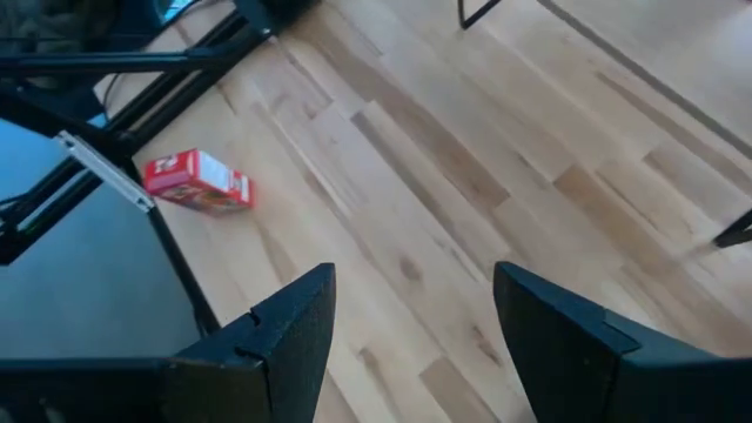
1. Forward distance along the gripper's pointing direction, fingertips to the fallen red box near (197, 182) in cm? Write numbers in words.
thirty-four centimetres
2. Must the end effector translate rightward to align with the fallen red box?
no
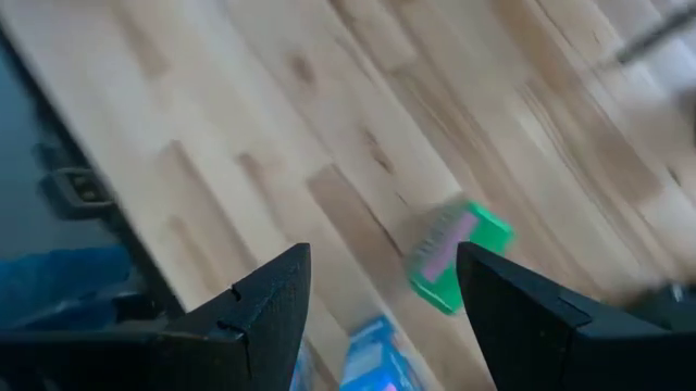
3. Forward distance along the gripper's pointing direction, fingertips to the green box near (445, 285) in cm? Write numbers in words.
eleven centimetres
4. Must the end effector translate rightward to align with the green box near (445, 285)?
yes
